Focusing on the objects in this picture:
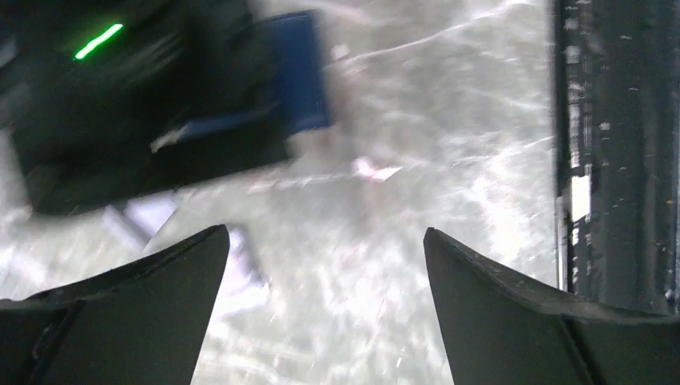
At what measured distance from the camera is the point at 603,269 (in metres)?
0.24

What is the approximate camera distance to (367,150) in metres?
0.24

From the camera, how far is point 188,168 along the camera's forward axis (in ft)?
0.44

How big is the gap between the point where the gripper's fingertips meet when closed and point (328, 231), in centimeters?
10.8

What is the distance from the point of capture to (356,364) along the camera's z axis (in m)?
0.27

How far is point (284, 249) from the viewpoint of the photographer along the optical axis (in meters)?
0.26

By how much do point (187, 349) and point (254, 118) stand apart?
8.7 centimetres

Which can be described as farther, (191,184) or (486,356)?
(191,184)

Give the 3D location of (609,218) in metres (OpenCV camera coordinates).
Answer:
(0.181, 0.016, 0.230)

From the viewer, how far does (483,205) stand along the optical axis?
0.788 ft

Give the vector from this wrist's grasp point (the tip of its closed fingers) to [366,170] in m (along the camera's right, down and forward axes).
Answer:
(0.025, -0.035, 0.096)

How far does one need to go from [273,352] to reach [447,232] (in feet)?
0.55

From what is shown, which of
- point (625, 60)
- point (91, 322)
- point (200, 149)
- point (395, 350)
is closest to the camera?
point (91, 322)

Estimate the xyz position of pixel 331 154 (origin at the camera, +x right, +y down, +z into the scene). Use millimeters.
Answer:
(-5, -29, 247)

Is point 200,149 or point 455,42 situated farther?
point 455,42

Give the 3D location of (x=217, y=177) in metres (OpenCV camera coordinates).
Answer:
(-0.049, -0.007, 0.139)

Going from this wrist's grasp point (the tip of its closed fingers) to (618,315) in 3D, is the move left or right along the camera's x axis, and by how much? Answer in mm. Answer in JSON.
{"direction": "right", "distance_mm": 57}

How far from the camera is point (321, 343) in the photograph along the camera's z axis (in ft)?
0.90

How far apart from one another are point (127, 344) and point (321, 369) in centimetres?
22.6

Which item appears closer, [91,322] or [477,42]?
[91,322]

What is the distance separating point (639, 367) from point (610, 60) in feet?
0.77

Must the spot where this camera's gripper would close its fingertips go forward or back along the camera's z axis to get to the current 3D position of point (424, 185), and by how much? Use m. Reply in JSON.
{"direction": "forward", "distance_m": 0.093}

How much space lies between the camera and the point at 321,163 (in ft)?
0.81

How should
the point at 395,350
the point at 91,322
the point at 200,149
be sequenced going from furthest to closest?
1. the point at 395,350
2. the point at 200,149
3. the point at 91,322

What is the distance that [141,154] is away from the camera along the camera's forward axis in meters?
0.12

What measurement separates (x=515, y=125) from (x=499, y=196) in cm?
4.9

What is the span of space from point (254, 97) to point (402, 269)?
17.1 centimetres
